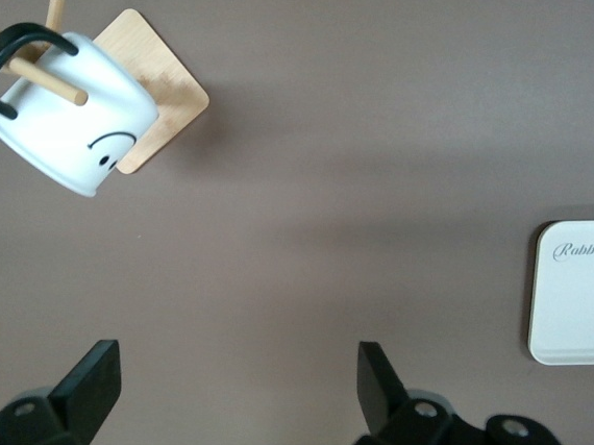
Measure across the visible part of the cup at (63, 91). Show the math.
True size ≈ 9.0 cm
Endpoints: (15, 151), (99, 48)
Apparent size = √((99 - 15)² + (151 - 48)²) = 133 px
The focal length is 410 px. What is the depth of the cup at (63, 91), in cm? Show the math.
Depth = focal length × true size / apparent size = 410 × 9.0 / 133 = 27.7 cm
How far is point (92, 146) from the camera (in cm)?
27.9
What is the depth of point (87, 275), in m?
0.59
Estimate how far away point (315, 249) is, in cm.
58.6
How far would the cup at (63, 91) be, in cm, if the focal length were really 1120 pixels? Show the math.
Depth = focal length × true size / apparent size = 1120 × 9.0 / 133 = 75.8 cm
